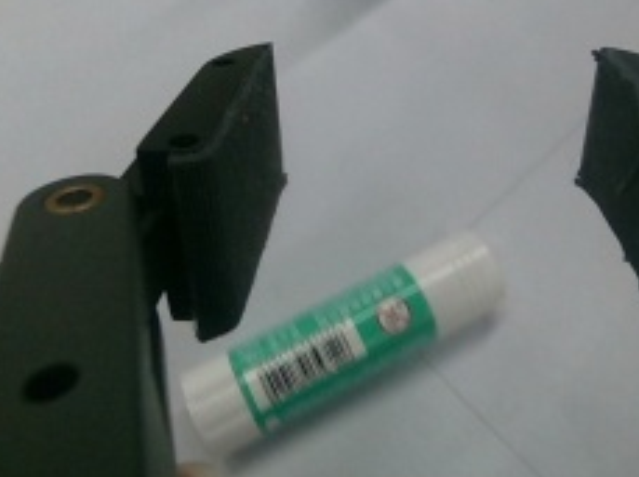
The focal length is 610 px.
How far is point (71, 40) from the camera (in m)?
0.261
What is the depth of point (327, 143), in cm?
23.4
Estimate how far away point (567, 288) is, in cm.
20.3
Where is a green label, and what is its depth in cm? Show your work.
Pixel: (322, 352)
Edges: (243, 394), (426, 298)
Apparent size = √((426 - 243)² + (394 - 298)²) = 207 px
True size ≈ 5.6 cm
Distance from the camera = focal length × true size / apparent size = 610 × 5.6 / 207 = 16.5 cm
